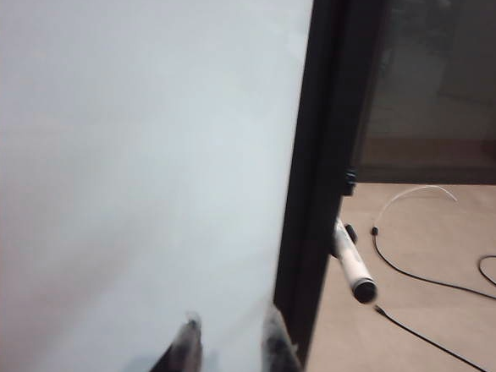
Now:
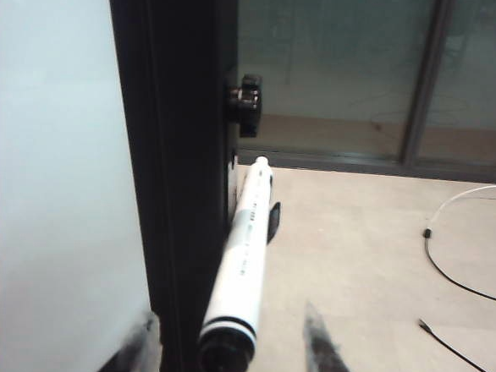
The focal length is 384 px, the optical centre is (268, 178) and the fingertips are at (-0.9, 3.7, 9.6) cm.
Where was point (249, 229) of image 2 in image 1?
[347, 239]
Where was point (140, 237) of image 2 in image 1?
[279, 250]
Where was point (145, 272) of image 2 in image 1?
[275, 272]
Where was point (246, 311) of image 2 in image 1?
[370, 275]
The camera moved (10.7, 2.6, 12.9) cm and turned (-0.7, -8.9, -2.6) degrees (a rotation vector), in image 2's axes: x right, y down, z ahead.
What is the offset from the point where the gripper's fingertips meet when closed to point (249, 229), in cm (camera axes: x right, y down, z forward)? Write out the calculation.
In image 1: (347, 239)
Lens distortion: small
Corrected for the turn = (347, 239) rotated by (0.7, 8.9, 2.6) degrees = (409, 242)
Shift in x = 409 - 249 = 160 px
Pixels from centre = 409 - 268 = 141 px
Depth = (focal length * move right - pixels from centre * move ahead) / shift = (384 * 10.7 - 141 * 12.9) / 160 = (4108.8 - 1818.9) / 160 = 2289.9 / 160 = 14.3 cm
Right of the camera = (x - centre x) * depth / focal length = (249 - 268) * 14.3 / 384 = -0.7 cm
Down from the camera = (y - centre y) * depth / focal length = (229 - 178) * 14.3 / 384 = 1.9 cm
From the fingertips = (right, down, depth) - fingertips = (-0.7, 1.9, 14.3) - (-0.9, 3.7, 9.6) = (0.2, -1.8, 4.7) cm
Is that point where the fingertips would close? no
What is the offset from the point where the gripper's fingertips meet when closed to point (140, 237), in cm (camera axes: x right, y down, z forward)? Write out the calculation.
In image 1: (279, 250)
Lens distortion: small
Corrected for the turn = (279, 250) rotated by (0.7, 8.9, 2.6) degrees = (336, 248)
Shift in x = 336 - 140 = 196 px
Pixels from centre = 336 - 268 = 68 px
Depth = (focal length * move right - pixels from centre * move ahead) / shift = (384 * 10.7 - 68 * 12.9) / 196 = (4108.8 - 877.2) / 196 = 3231.6 / 196 = 16.5 cm
Right of the camera = (x - centre x) * depth / focal length = (140 - 268) * 16.5 / 384 = -5.5 cm
Down from the camera = (y - centre y) * depth / focal length = (237 - 178) * 16.5 / 384 = 2.5 cm
From the fingertips = (right, down, depth) - fingertips = (-5.5, 2.5, 16.5) - (-0.9, 3.7, 9.6) = (-4.6, -1.2, 6.9) cm
Is that point where the fingertips would close? no
